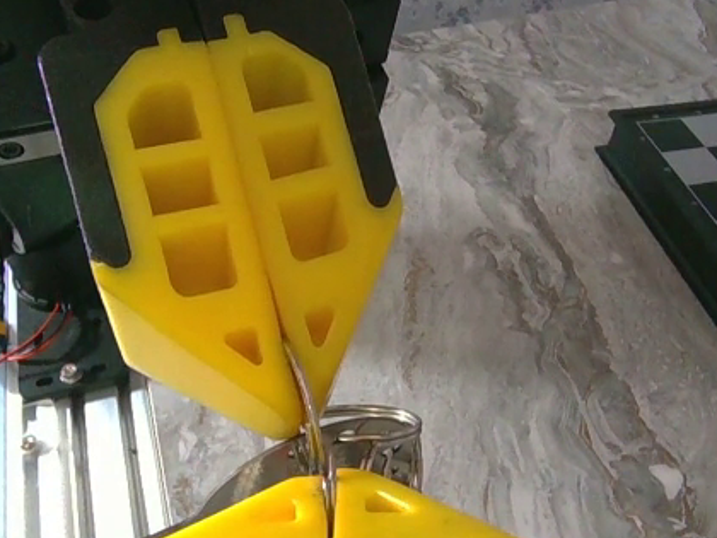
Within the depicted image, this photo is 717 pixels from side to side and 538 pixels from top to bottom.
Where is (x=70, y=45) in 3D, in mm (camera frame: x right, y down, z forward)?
(-46, -36, 104)

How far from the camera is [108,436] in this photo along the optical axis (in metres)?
0.413

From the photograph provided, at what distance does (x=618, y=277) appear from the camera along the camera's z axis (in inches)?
20.34

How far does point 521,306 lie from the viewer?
1.620 ft

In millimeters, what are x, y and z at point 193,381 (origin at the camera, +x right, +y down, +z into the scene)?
(-27, 18, 106)

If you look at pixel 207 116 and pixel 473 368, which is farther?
pixel 473 368

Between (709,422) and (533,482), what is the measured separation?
0.419 ft

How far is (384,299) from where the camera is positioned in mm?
493

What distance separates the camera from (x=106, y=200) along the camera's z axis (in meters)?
0.100

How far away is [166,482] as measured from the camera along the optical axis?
39.4 centimetres

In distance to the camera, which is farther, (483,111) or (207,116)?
(483,111)

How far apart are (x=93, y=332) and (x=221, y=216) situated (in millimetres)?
389

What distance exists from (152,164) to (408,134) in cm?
53.6

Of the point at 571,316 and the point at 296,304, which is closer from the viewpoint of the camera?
the point at 296,304

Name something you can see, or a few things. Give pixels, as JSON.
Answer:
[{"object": "ring", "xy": [374, 424]}]

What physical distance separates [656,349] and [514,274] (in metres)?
0.110

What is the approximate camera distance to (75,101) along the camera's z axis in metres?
0.101

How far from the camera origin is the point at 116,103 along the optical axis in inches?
4.03
